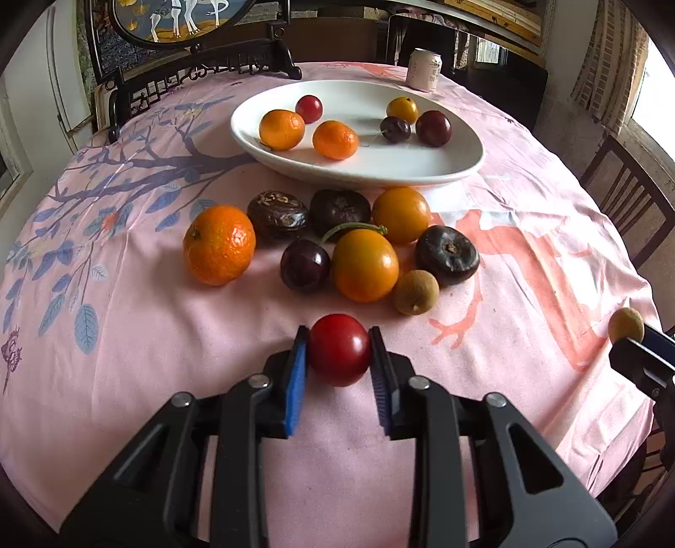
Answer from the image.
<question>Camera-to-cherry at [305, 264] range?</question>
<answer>Its depth is about 12.8 centimeters.</answer>
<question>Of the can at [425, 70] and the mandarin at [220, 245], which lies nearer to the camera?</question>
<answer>the mandarin</answer>
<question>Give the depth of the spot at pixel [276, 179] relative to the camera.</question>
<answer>Depth: 19.8 centimeters.</answer>
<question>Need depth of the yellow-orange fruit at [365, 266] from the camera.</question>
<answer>I'd say 12.4 centimeters.</answer>
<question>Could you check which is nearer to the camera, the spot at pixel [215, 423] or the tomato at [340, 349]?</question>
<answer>That's the spot at pixel [215, 423].</answer>
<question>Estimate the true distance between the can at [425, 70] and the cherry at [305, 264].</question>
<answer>Just about 48.4 centimeters.</answer>
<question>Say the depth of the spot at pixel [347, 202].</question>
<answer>I'd say 16.4 centimeters.</answer>
